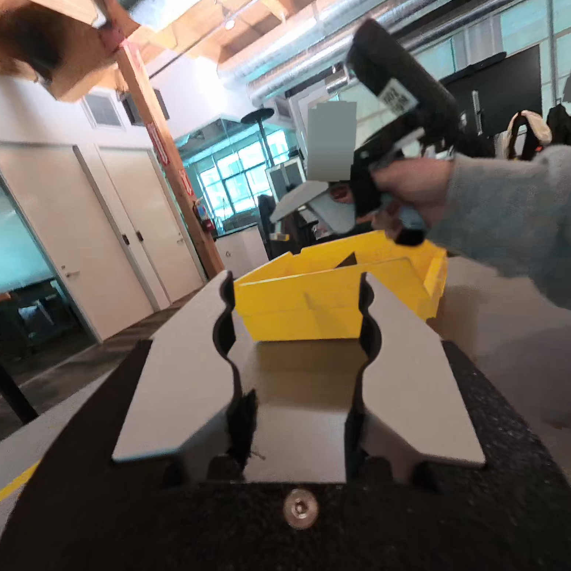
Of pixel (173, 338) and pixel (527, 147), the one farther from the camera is pixel (527, 147).
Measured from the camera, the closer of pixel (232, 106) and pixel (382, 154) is pixel (382, 154).
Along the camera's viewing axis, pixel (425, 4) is three hundred ninety-six centimetres out.
